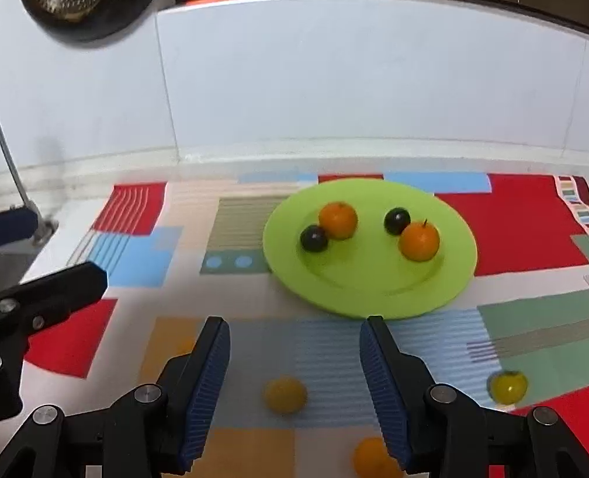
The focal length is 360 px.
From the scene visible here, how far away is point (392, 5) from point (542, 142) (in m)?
0.309

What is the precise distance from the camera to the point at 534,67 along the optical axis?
36.9 centimetres

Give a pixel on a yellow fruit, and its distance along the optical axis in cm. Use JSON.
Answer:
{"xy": [285, 395], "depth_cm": 22.6}

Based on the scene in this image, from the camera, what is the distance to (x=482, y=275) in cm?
33.1

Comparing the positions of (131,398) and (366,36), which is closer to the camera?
(131,398)

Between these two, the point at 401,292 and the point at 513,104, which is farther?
the point at 513,104

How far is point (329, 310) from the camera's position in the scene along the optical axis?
11.42 inches

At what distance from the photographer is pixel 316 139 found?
454mm

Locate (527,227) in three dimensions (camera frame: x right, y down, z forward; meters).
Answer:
(0.293, -0.013, 0.385)

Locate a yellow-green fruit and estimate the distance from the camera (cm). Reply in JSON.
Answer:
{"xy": [509, 386], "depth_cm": 21.1}

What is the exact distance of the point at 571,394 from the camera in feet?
0.694

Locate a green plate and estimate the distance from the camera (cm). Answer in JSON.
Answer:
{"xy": [459, 260], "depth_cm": 32.6}

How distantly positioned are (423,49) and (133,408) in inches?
17.67

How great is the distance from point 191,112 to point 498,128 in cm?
42.0

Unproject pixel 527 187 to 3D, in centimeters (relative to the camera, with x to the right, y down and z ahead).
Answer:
(33.6, -7.2, 43.6)

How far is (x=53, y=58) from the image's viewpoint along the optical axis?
0.365m

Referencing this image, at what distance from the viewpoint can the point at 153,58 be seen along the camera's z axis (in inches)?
15.00

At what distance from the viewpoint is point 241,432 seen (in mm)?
224

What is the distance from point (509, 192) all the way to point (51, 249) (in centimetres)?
62.0

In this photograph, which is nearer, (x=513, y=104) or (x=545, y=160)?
(x=513, y=104)
